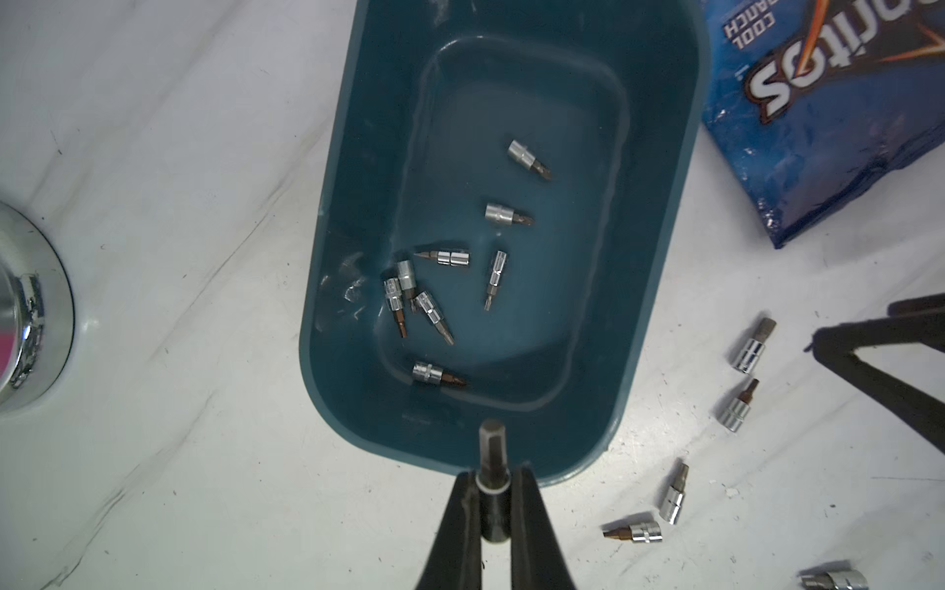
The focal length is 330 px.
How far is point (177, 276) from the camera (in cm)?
22.6
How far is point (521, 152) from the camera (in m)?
0.21
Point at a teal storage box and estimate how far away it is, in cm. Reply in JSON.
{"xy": [582, 78], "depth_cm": 20.5}
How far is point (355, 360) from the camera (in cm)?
20.8
